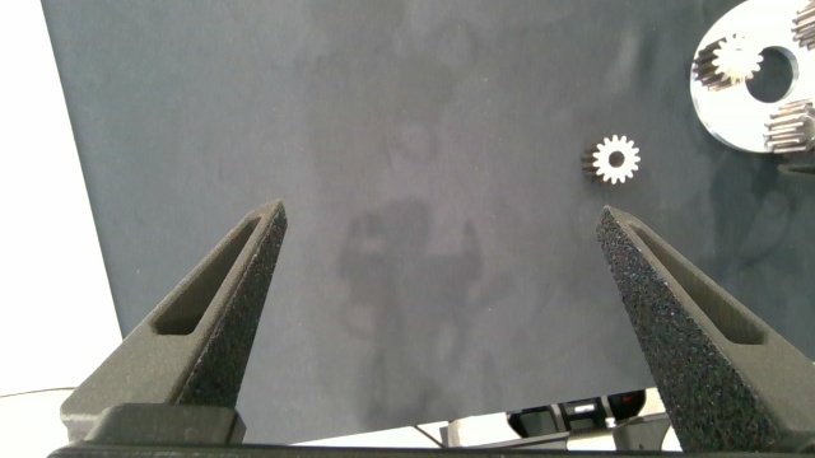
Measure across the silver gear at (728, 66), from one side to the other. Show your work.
Physical size ≈ 4.3 cm
Opposite edges: (718, 39), (735, 84)
Size in pixels = √((735 - 718)² + (84 - 39)²) = 48 px
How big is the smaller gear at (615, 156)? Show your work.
Physical size ≈ 4.1 cm
Opposite edges: (601, 178), (628, 138)
Size in pixels = √((628 - 601)² + (178 - 138)²) = 48 px
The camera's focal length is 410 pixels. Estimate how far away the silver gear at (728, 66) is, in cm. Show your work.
Depth = focal length · physical size / size in pixels = 410 · 4.3 / 48 = 36.7 cm
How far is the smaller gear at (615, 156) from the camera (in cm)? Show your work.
Depth = focal length · physical size / size in pixels = 410 · 4.1 / 48 = 35.0 cm
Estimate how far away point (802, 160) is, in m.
0.385
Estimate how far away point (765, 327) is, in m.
0.079
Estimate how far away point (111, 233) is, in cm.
38.7
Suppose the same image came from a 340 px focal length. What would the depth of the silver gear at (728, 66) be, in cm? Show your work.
Depth = focal length · physical size / size in pixels = 340 · 4.3 / 48 = 30.5 cm
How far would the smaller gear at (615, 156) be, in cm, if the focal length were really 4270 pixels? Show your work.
Depth = focal length · physical size / size in pixels = 4270 · 4.1 / 48 = 364.7 cm
